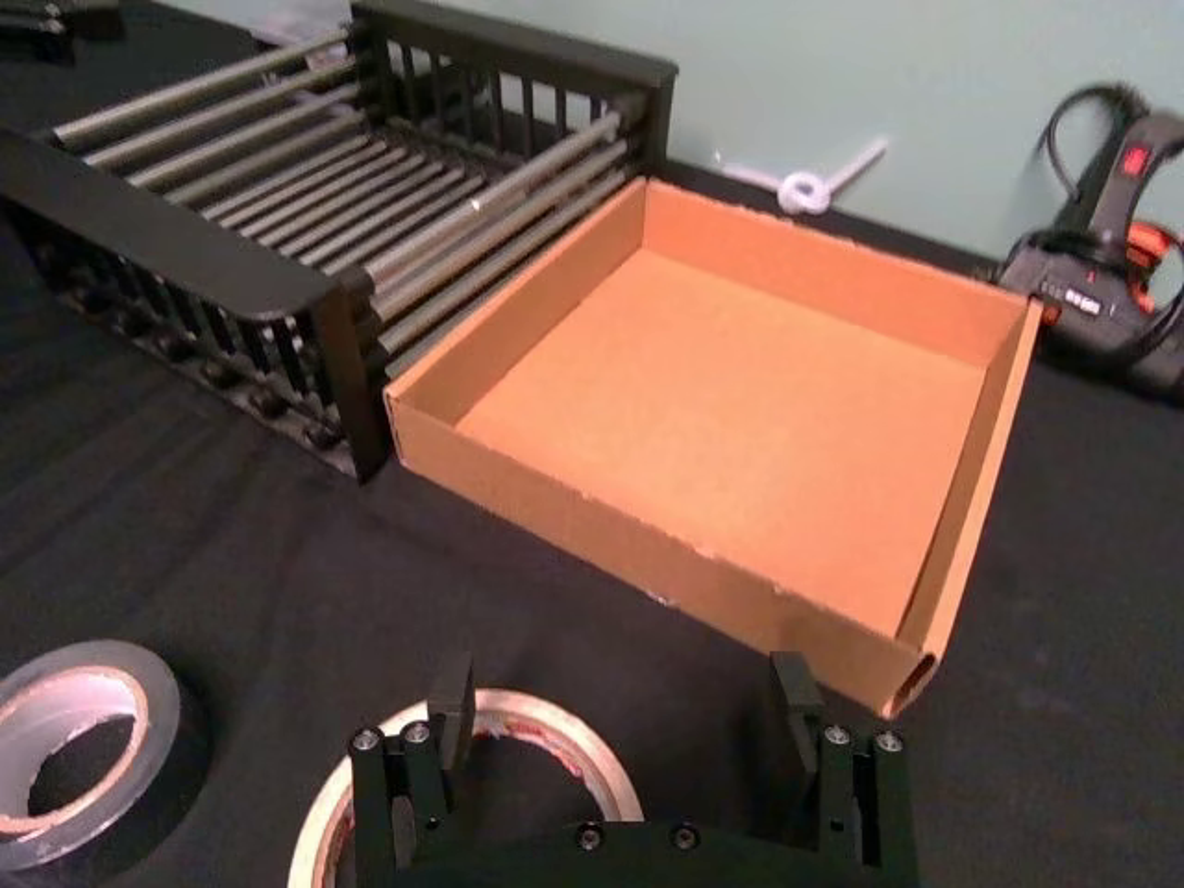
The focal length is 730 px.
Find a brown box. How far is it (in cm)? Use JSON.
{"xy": [555, 493], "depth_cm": 24.2}
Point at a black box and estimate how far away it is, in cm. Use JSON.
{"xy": [165, 224], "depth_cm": 24.9}
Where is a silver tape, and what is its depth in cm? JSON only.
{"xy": [137, 687], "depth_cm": 19.9}
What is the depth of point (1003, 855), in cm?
19.6
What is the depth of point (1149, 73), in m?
0.32
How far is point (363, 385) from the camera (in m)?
0.26
